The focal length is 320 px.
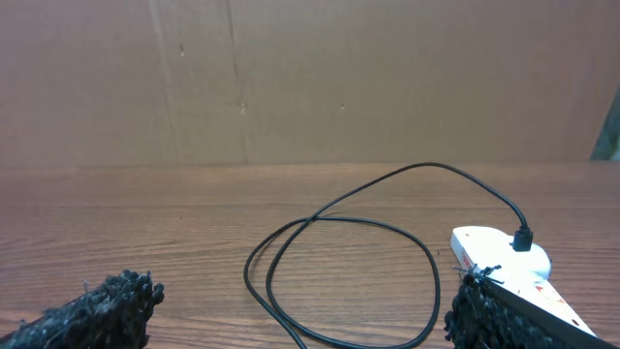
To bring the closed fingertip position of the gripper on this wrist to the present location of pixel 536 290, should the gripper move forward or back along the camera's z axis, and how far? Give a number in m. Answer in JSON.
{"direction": "forward", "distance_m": 0.148}

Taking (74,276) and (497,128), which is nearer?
(74,276)

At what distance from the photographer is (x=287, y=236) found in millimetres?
421

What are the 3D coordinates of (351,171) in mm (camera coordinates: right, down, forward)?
(82, -3, 589)

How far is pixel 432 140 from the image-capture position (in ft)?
1.958

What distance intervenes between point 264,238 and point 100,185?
1.272 ft

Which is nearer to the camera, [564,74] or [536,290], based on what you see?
[536,290]

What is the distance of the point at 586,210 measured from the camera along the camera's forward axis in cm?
43.4

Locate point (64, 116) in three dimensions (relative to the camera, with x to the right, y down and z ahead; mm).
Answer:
(-499, -115, 640)

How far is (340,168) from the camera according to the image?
23.80 inches

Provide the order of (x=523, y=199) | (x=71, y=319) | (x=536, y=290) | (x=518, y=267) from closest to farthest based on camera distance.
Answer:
(x=71, y=319) → (x=536, y=290) → (x=518, y=267) → (x=523, y=199)

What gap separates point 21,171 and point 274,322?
73.1cm

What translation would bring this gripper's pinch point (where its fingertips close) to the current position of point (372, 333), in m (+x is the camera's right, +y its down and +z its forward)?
(0.059, 0.110, 0.189)

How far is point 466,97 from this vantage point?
22.00 inches

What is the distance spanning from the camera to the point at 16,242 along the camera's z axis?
17.39 inches

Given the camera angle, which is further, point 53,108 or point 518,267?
point 53,108

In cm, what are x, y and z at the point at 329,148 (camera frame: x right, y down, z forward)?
(4.4, -4.8, 62.2)

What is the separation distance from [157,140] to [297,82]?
1.034ft

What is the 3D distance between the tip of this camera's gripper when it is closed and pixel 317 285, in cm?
25.8

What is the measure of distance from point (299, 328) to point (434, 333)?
0.121 m

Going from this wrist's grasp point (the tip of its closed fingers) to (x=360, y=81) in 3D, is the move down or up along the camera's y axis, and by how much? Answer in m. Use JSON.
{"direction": "up", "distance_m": 0.198}

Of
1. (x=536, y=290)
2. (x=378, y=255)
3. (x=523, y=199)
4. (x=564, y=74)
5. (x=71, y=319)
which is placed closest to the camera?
(x=71, y=319)

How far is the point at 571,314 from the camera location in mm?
223

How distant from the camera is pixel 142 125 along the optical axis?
24.99 inches

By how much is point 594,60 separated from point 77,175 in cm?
98.0

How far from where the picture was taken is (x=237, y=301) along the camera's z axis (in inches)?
12.77

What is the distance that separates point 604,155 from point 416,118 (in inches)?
14.12
